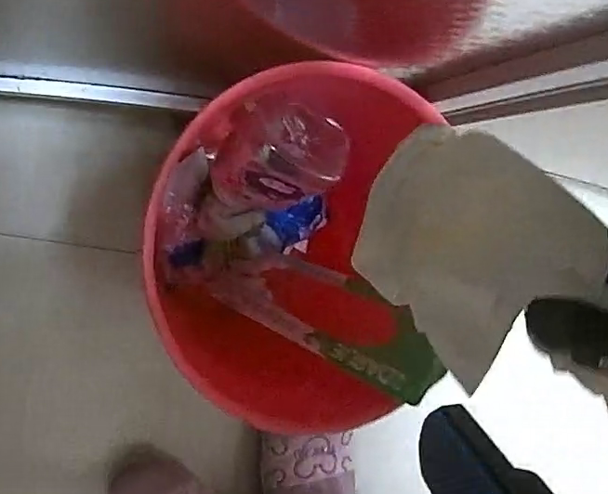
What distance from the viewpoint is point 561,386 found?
0.67m

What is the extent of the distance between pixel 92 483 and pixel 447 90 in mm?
408

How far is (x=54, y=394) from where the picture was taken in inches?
16.28

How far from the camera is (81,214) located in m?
0.44

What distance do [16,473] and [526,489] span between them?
0.44 metres

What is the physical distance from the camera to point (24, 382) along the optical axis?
404 millimetres

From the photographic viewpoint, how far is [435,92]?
1.173ft

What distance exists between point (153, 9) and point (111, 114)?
0.22 metres

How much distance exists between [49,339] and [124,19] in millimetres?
270

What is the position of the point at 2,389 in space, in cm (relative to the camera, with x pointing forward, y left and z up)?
(39.7, 23.5, -11.7)

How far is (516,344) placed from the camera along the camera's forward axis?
0.63m

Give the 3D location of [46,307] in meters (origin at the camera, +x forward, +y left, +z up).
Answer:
(0.412, 0.200, -0.049)

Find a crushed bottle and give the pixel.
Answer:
(281, 164)

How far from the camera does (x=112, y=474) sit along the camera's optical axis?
1.428 feet

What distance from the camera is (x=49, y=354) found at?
41.3cm
